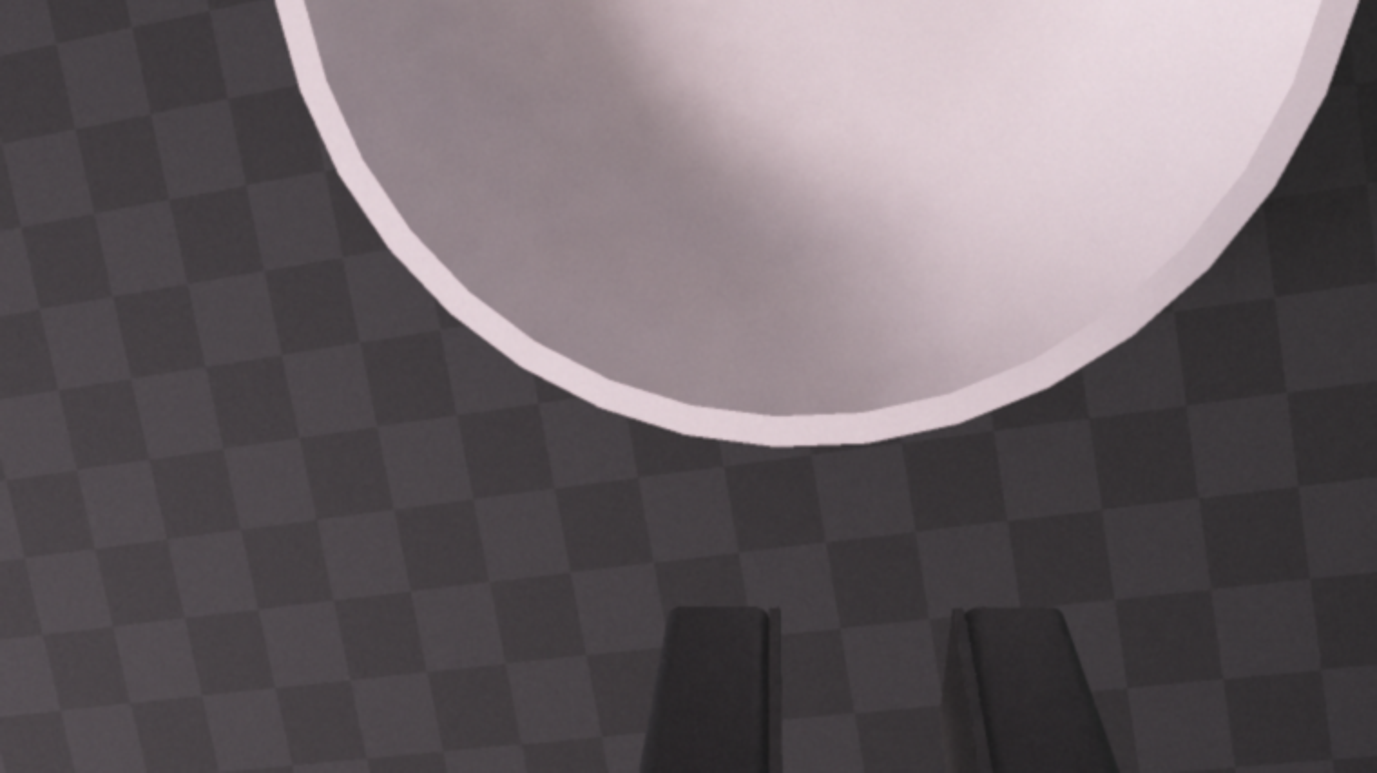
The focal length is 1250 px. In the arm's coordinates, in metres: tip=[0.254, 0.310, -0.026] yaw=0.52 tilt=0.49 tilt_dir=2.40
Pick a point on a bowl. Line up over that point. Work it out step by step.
Bowl: pixel (812, 133)
Where the gripper would land: (902, 487)
Offset right in the image ≈ -0.011 m
Offset up in the image ≈ 0.042 m
Image right, in the arm's axes = (cos(yaw), sin(yaw)) = (cos(0.52), sin(0.52)) = (0.868, 0.497)
Image up, in the arm's axes = (-sin(yaw), cos(yaw)) = (-0.497, 0.868)
Move = offset right · image right + offset up · image up = -0.011 · (0.868, 0.497) + 0.042 · (-0.497, 0.868) = (-0.030, 0.031) m
Goal = tip + move = (0.254, 0.310) + (-0.030, 0.031) = (0.224, 0.341) m
Distance to move = √((-0.030)² + 0.031²) = 0.043 m
Already lined up (within 0.02 m)? 0.043 ≥ 0.02, so no
